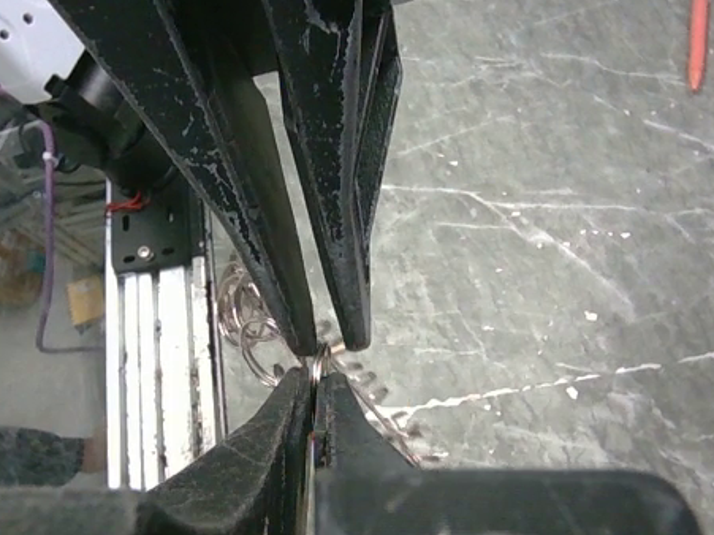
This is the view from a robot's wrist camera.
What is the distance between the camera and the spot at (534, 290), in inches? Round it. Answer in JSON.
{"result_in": 19}

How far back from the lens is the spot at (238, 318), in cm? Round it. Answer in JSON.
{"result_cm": 50}

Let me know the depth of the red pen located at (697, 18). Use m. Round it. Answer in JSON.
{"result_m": 0.53}

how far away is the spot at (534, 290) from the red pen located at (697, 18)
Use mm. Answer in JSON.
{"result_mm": 278}

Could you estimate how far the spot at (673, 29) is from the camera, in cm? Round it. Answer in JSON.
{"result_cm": 54}

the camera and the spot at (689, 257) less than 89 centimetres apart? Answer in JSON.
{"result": true}

